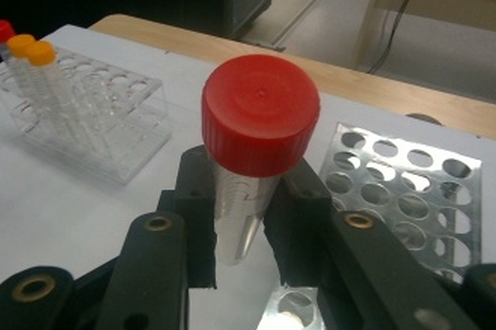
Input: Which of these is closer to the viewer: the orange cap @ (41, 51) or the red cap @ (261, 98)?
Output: red cap
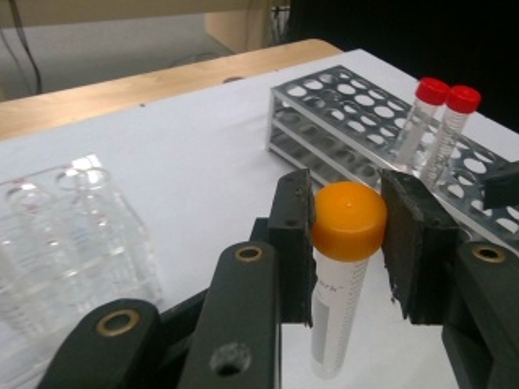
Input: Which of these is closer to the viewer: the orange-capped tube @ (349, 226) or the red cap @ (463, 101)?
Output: orange-capped tube
